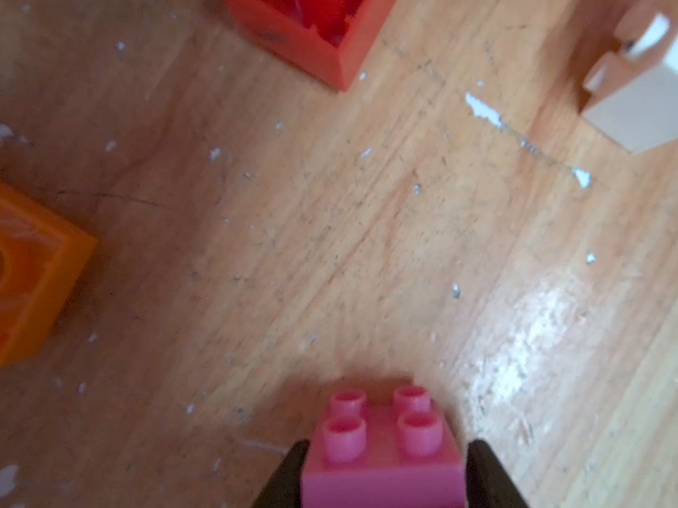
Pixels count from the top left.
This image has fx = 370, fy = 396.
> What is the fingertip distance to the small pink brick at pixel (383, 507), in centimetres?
2.3 centimetres
